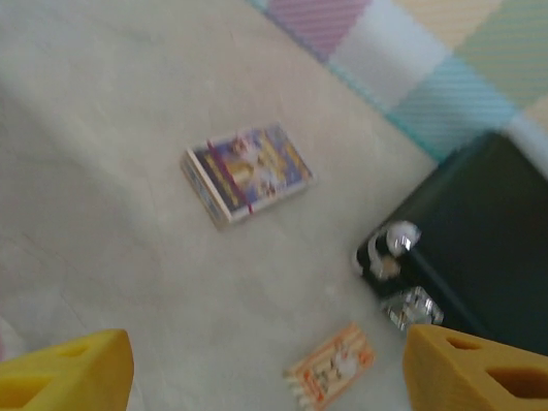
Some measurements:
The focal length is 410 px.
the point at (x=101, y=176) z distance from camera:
260 millimeters.
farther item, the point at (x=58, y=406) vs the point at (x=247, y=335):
The point at (x=247, y=335).
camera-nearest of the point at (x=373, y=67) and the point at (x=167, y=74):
The point at (x=167, y=74).
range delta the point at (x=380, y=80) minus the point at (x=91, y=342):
334 millimeters.
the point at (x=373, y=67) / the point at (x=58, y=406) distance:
412 millimeters.
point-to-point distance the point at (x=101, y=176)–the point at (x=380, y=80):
293 millimeters.
